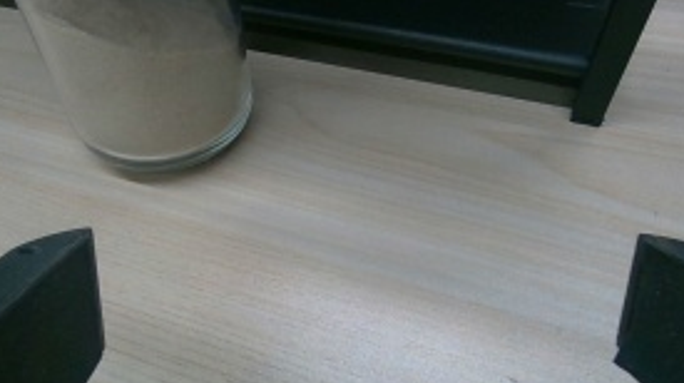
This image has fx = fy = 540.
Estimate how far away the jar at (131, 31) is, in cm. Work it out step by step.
Physical size ≈ 7.8 cm
Opposite edges: (38, 48), (234, 13)
Apparent size = √((234 - 38)² + (48 - 13)²) = 199 px
Distance = focal length × physical size / apparent size = 540 × 7.8 / 199 = 21.2 cm
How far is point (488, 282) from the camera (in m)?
0.204
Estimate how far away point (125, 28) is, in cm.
19.6
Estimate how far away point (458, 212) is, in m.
0.230
